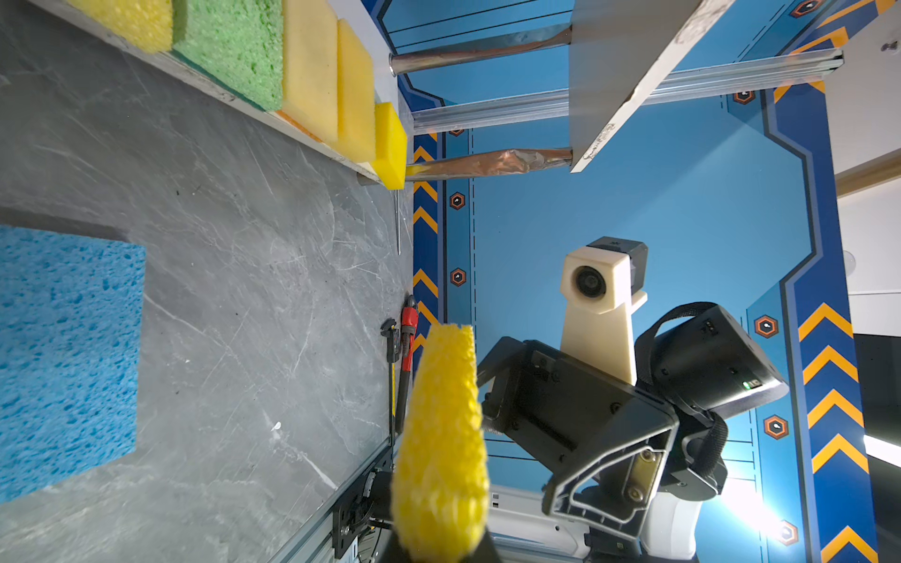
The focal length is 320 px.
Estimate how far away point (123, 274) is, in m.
0.193
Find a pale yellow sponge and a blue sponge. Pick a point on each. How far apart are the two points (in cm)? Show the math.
Pale yellow sponge: pixel (439, 485), depth ≈ 6.4 cm
Blue sponge: pixel (70, 280), depth ≈ 17.0 cm
Gap across the image ≈ 20.2 cm
Depth gap = 17.0 − 6.4 = 10.6 cm
Straight-line distance = √(gap across the image² + depth gap²) = √(20.2² + 10.6²) = 22.8 cm
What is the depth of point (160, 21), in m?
0.157
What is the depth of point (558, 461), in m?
0.206
